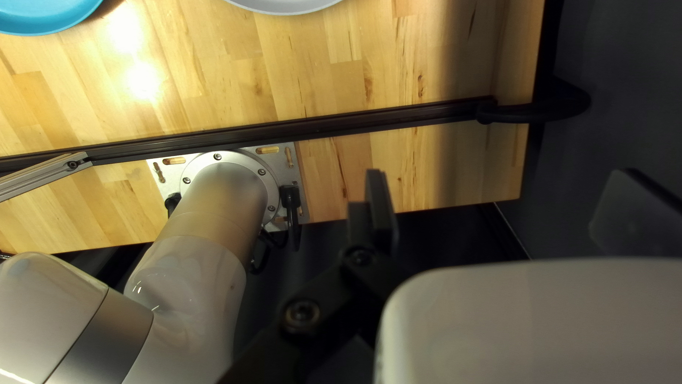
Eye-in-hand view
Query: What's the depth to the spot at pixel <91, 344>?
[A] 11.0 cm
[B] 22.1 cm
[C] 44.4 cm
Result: B
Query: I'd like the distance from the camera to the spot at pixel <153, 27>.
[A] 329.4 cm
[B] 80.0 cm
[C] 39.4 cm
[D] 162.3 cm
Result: C
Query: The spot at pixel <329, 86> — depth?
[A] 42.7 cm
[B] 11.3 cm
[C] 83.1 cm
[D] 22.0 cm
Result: A
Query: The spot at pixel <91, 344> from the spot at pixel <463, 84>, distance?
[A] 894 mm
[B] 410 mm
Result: B
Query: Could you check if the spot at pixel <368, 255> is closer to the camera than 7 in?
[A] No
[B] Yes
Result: B
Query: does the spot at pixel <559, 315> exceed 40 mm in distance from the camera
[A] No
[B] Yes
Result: B
